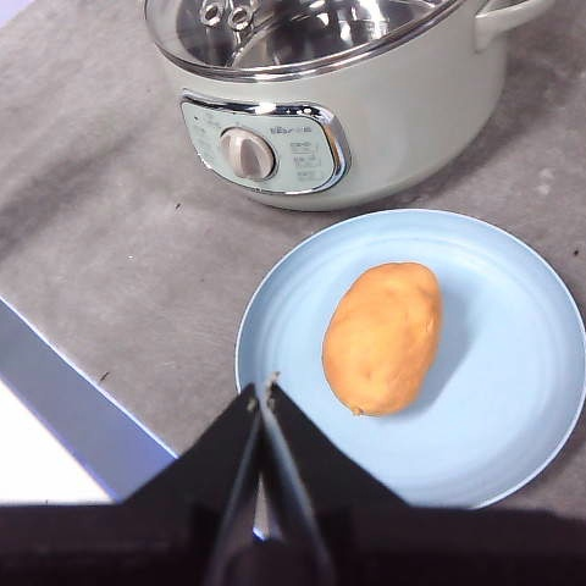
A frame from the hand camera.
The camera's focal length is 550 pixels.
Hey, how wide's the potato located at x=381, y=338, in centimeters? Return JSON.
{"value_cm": 6.0}

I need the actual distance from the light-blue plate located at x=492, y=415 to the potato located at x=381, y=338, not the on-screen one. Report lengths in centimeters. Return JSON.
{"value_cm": 8.1}

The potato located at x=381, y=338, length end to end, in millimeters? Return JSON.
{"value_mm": 91}

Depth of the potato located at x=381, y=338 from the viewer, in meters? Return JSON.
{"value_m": 0.294}

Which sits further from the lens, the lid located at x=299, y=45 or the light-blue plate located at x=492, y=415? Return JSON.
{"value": "lid"}

